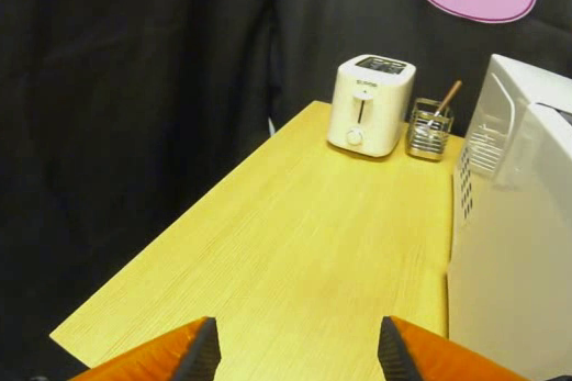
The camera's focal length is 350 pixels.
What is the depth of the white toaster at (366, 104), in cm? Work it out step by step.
True size ≈ 13.5 cm
Edge pixels: (331, 96), (405, 114)
Apparent size = √((405 - 331)² + (114 - 96)²) = 76 px
Distance = focal length × true size / apparent size = 350 × 13.5 / 76 = 62.2 cm
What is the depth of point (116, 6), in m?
0.415
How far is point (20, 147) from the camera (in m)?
0.357
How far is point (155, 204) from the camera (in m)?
0.636
